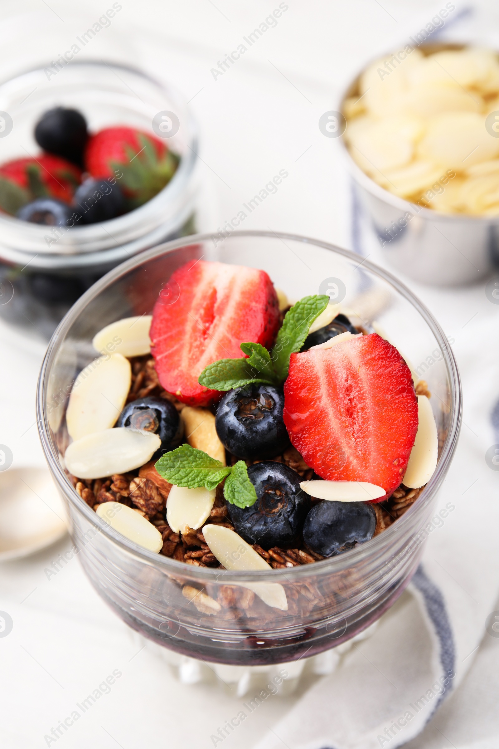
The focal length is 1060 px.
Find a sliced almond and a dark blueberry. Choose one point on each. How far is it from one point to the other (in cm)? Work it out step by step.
Sliced almond: pixel (110, 452), depth ≈ 23.5 cm
Dark blueberry: pixel (272, 507), depth ≈ 21.9 cm
Difference across the image ≈ 3.7 cm
Depth difference = 23.5 - 21.9 = 1.6 cm
Total distance = sqrt(difference across the image^2 + depth difference^2) = sqrt(3.7^2 + 1.6^2) = 4.0 cm
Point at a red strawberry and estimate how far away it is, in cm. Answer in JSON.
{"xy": [352, 411], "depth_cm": 22.7}
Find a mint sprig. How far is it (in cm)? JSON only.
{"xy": [263, 357], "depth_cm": 23.2}
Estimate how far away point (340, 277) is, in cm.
26.7
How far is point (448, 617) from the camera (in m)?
0.27
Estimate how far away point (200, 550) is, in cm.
22.4
